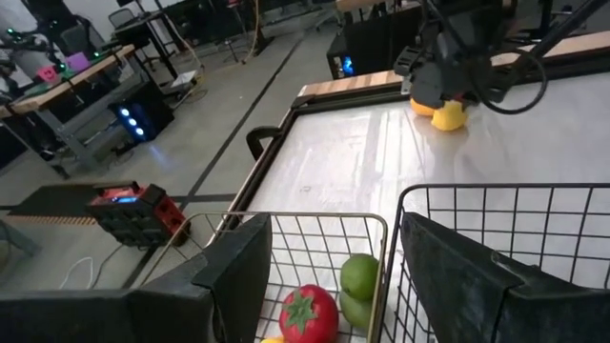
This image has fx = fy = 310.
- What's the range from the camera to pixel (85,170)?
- ~335.8 cm.
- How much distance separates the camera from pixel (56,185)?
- ~329.0 cm.
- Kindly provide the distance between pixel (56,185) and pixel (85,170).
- ~31.7 cm.
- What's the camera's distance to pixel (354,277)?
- ~34.3 cm.
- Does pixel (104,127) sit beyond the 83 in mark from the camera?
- Yep.
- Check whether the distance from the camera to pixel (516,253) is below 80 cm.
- Yep.
